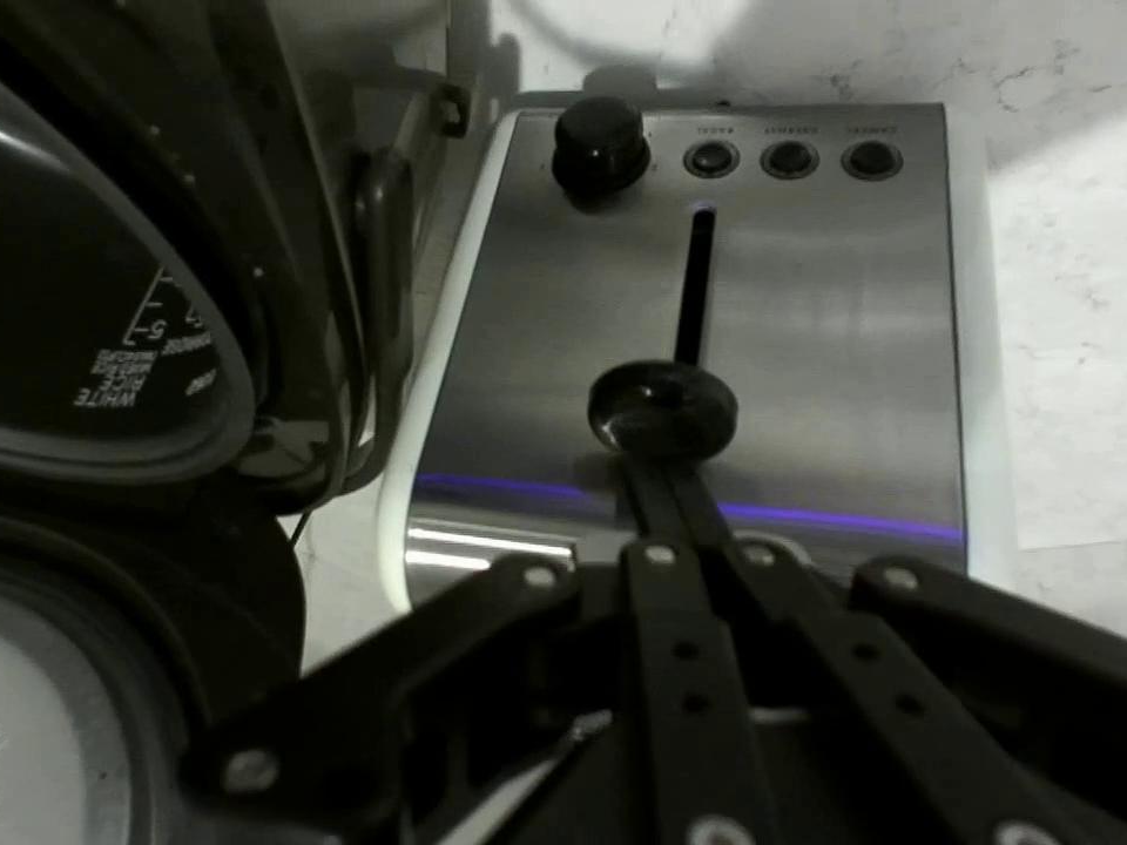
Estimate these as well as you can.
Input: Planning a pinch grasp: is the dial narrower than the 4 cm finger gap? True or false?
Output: True.
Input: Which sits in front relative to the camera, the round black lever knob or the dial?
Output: The round black lever knob.
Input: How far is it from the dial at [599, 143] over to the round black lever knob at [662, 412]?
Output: 10.5 cm.
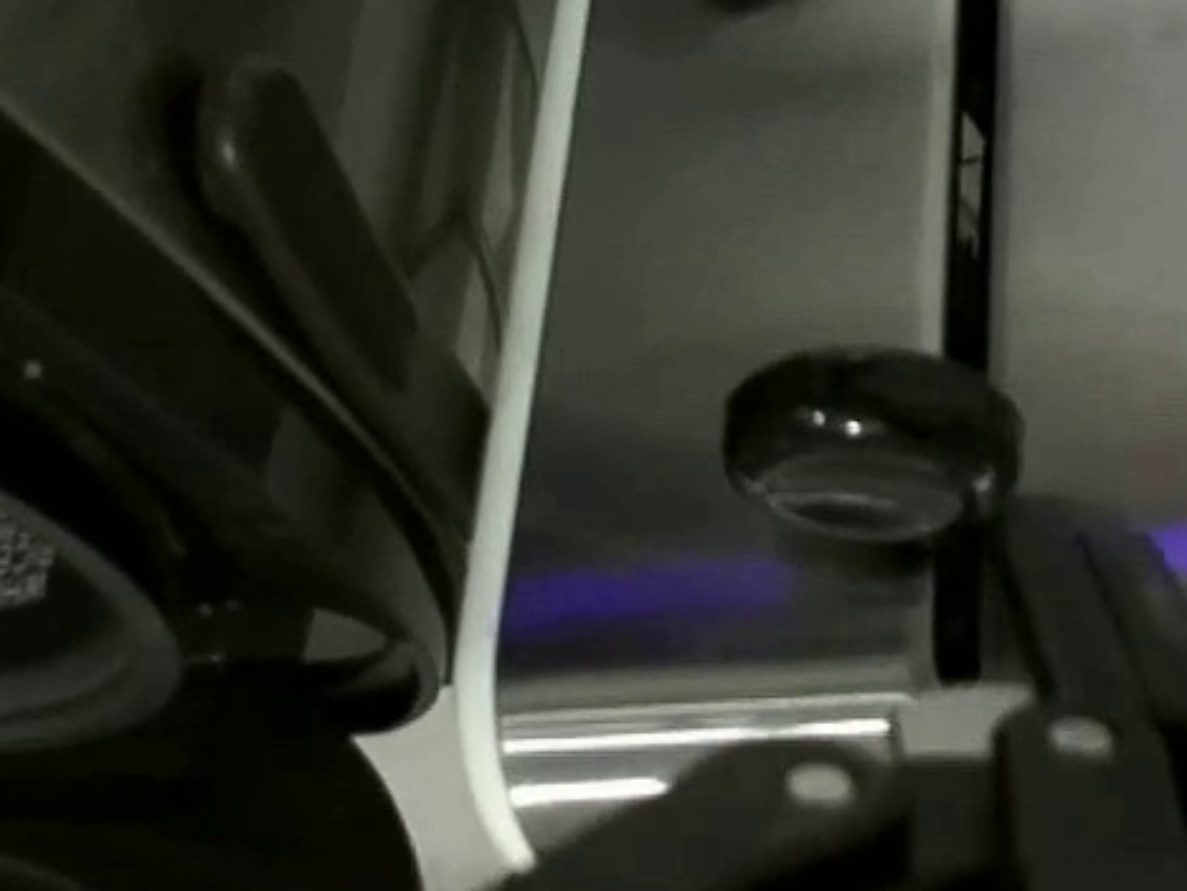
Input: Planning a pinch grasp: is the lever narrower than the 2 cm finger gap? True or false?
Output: False.
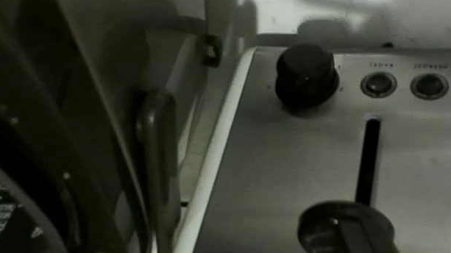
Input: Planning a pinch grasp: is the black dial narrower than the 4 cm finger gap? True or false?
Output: True.
